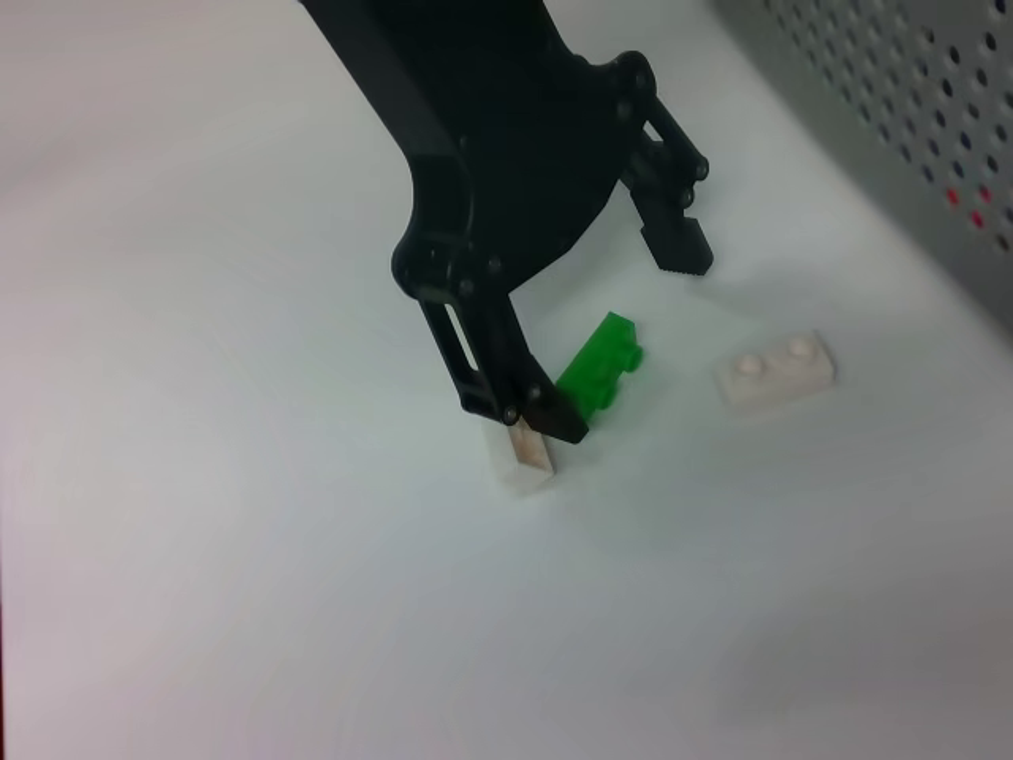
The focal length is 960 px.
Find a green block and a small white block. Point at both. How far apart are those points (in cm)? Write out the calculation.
Green block: pixel (603, 366), depth ~ 29.1 cm
Small white block: pixel (523, 463), depth ~ 29.4 cm
Offset in the image plane ~ 3.8 cm
Depth offset = 29.4 - 29.1 = 0.3 cm
Total distance = sqrt(offset in the image plane**2 + depth offset**2) = sqrt(3.8**2 + 0.3**2) = 3.8 cm
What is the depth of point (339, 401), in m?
0.325
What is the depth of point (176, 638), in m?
0.290
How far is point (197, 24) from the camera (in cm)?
46.9
